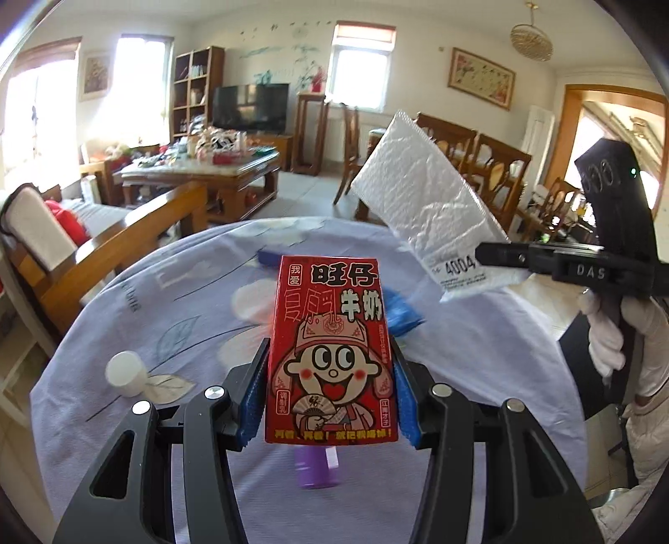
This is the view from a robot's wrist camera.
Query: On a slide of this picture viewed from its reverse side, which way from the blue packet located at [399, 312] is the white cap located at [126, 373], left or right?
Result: right
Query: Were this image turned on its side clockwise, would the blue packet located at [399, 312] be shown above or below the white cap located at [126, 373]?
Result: below
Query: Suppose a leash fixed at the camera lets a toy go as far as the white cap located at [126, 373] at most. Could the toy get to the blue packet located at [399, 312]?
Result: no
